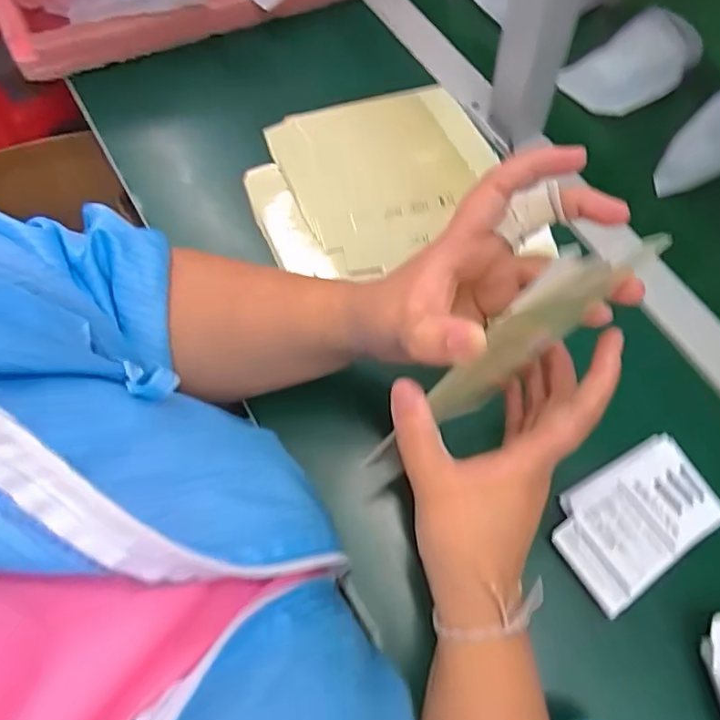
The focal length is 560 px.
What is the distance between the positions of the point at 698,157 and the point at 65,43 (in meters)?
0.57

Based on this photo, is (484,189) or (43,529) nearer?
(43,529)

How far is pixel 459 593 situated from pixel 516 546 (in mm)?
33

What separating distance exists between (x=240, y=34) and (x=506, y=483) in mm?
512

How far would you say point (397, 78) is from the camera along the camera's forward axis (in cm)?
53.7

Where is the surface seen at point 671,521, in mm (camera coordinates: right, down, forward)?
(200, 102, 335)

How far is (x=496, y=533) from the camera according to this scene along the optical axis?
0.25 meters

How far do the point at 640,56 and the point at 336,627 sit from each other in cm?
54.4

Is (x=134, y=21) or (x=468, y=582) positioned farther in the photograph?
(x=134, y=21)

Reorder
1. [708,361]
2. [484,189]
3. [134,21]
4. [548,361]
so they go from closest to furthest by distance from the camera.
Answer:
[484,189], [548,361], [708,361], [134,21]

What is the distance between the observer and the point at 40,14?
1.702 feet

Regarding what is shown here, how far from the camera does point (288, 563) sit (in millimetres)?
251

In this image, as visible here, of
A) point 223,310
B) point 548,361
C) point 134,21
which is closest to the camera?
point 548,361

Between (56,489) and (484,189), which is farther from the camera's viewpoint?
(484,189)

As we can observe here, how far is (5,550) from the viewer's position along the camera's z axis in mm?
188

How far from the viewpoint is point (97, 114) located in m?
0.57

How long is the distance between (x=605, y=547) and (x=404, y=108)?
0.37 metres

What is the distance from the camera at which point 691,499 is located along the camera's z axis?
34.0 centimetres

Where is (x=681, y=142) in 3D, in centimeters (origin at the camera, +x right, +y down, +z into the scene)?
(28.5, -19.3, 44.8)

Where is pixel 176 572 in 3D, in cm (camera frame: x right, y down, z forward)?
(-6.3, 7.5, 21.3)

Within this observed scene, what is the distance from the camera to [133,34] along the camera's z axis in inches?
20.92

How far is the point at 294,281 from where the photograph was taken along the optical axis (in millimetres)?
332

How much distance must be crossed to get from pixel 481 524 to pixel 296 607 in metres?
0.09
